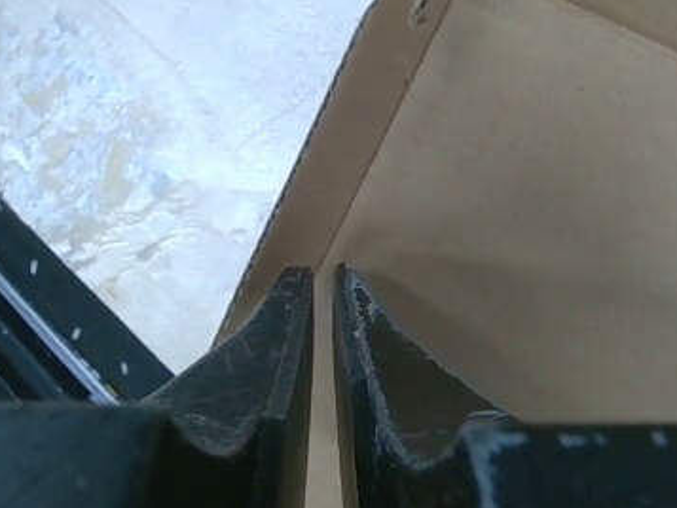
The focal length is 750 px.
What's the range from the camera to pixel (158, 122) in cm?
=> 28.2 cm.
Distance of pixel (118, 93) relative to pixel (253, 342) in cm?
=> 21.7 cm.
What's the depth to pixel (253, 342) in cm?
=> 10.2 cm.
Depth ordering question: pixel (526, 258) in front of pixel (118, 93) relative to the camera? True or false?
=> True.
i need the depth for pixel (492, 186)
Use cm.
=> 15.8 cm.
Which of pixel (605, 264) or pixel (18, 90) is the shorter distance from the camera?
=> Pixel (605, 264).
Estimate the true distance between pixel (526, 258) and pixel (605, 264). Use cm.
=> 1.6 cm.
